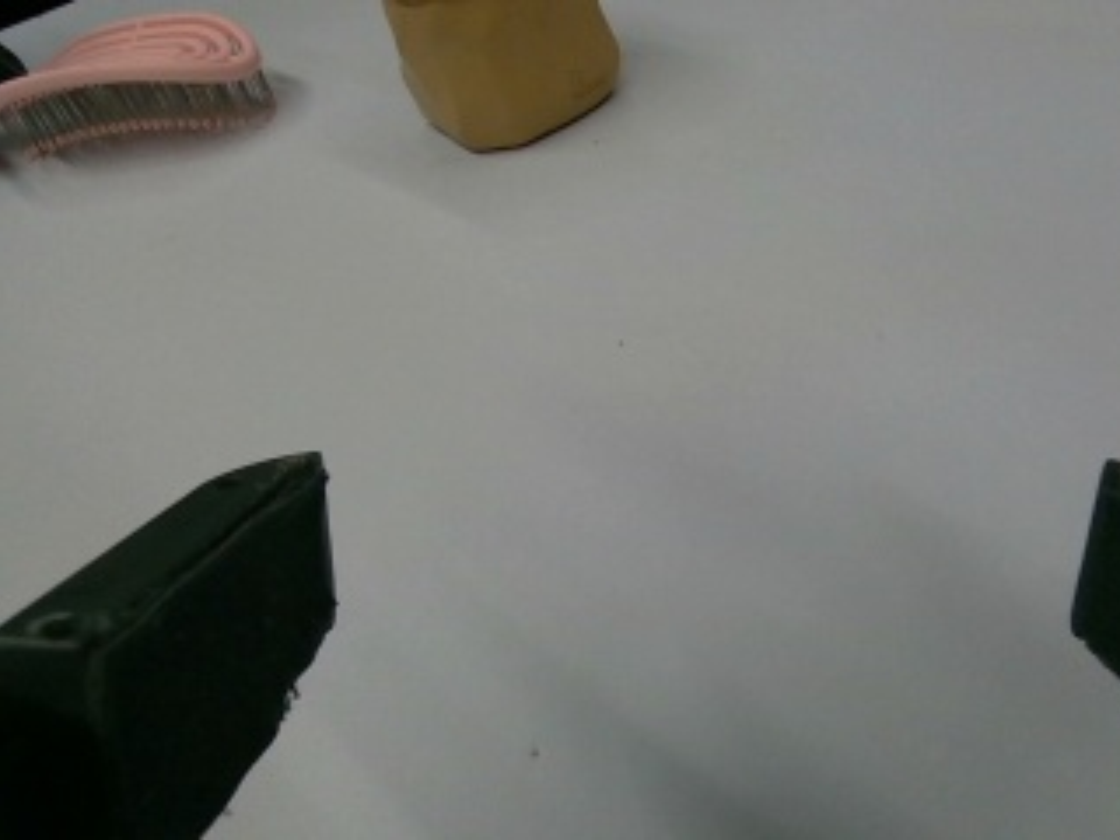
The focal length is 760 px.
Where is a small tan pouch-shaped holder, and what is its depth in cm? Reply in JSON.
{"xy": [509, 61], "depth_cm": 26.8}
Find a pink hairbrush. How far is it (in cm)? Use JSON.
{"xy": [155, 75], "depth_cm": 33.5}
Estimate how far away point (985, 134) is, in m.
0.253
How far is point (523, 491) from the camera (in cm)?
18.6
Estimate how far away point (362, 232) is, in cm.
27.3
